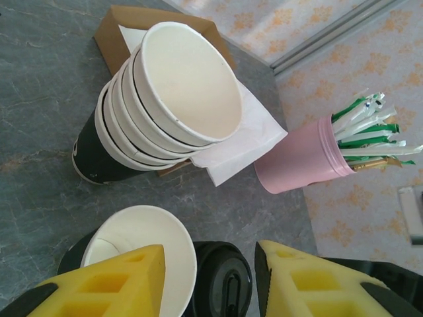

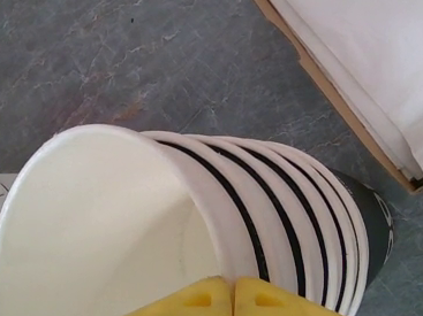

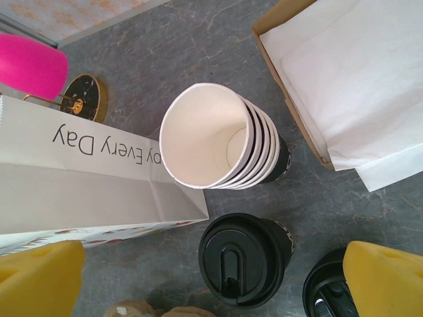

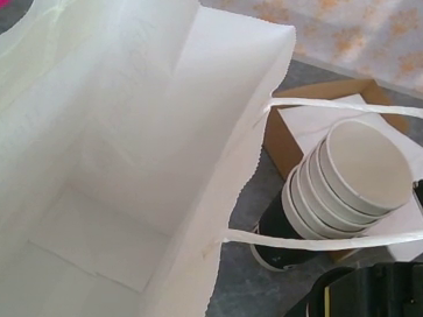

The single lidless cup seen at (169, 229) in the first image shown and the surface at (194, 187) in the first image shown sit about 167 mm from each other.
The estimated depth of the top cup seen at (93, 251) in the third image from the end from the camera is 160 mm.
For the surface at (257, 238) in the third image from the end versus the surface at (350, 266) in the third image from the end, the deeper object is the surface at (350, 266) in the third image from the end.
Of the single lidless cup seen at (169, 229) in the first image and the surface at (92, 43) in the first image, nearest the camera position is the single lidless cup seen at (169, 229) in the first image.
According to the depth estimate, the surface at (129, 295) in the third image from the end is 169 mm from the camera.
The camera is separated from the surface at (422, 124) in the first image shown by 520 mm.
